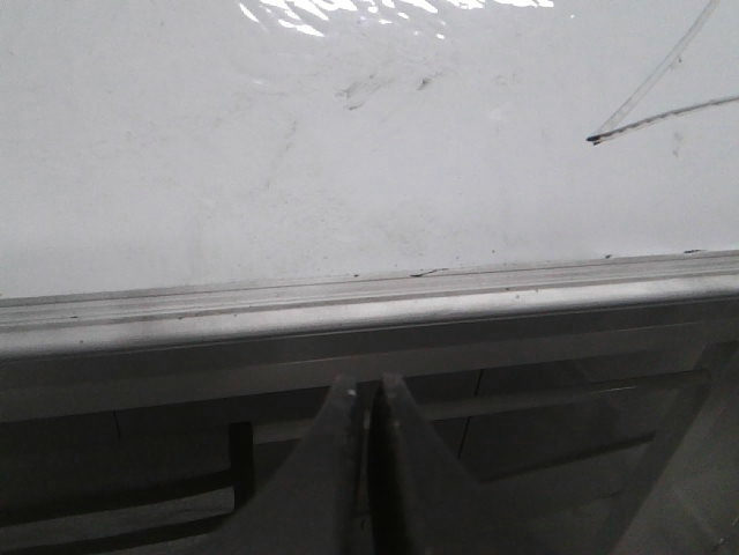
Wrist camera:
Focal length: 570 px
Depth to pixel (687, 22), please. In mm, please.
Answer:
approximately 248 mm
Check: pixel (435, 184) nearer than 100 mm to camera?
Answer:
no
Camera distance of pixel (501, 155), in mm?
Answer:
approximately 234 mm
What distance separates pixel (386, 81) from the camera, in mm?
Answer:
approximately 216 mm
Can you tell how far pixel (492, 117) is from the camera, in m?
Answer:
approximately 0.230 m
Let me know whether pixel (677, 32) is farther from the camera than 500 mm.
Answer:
no
